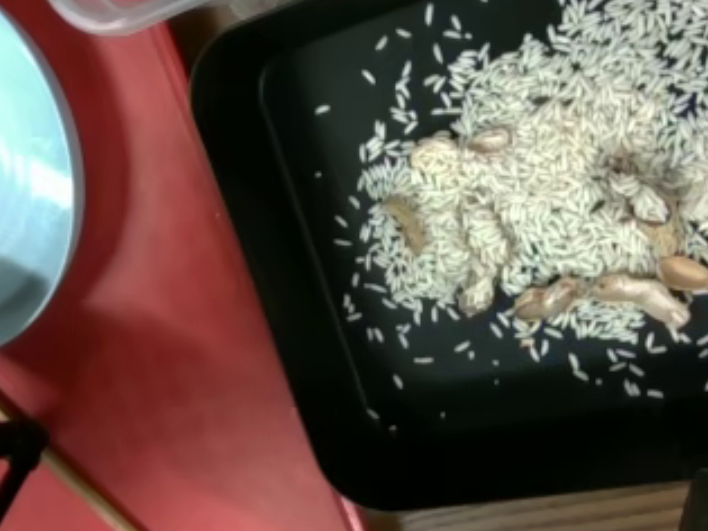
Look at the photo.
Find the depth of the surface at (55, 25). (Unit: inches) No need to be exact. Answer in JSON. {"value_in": 12}
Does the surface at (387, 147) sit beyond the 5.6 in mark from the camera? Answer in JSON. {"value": true}
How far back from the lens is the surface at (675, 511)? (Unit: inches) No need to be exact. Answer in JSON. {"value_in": 11}
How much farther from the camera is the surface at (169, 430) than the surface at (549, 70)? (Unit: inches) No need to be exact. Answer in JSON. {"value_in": 4}
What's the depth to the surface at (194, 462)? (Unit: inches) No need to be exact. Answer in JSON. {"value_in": 14}
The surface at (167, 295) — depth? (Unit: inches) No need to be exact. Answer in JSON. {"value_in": 13}
